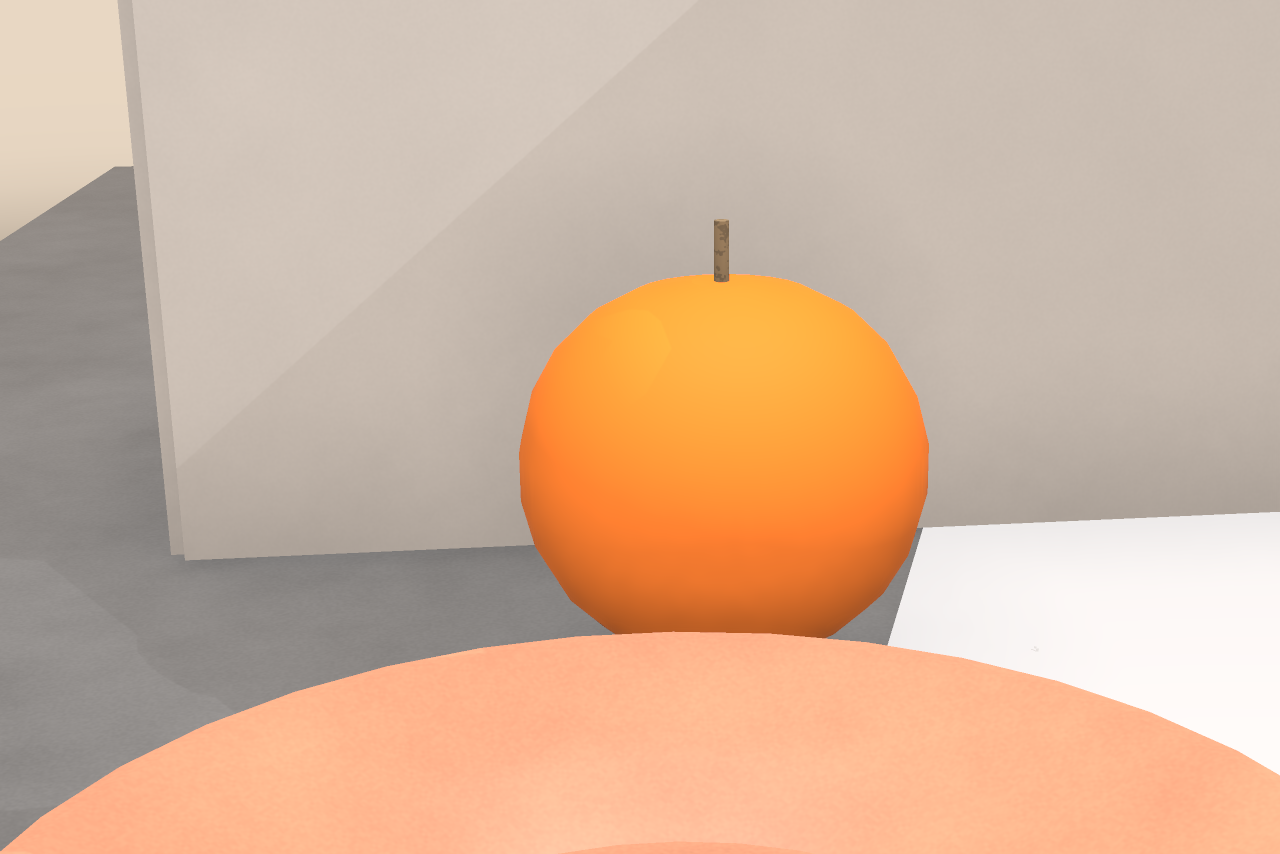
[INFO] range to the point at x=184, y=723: 0.303 m
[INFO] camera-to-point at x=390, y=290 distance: 0.358 m
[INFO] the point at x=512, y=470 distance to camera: 0.370 m
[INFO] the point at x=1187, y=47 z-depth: 0.357 m
